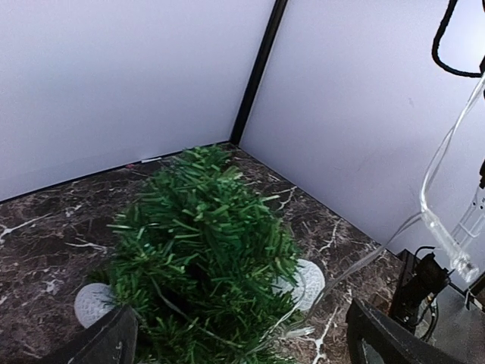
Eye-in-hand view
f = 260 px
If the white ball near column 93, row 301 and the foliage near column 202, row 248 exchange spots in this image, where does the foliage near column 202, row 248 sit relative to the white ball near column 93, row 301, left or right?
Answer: left
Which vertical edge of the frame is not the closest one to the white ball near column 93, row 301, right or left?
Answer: right
